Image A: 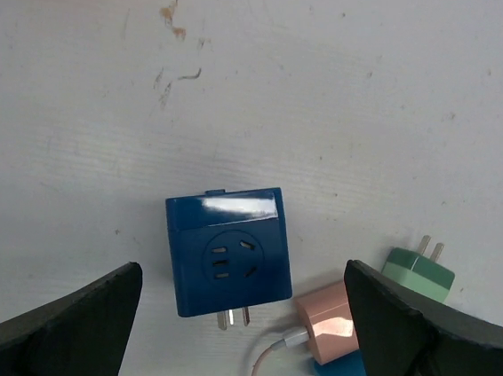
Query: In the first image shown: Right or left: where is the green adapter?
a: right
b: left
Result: a: right
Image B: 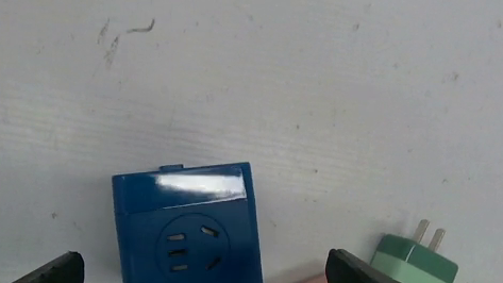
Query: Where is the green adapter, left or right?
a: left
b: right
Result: b: right
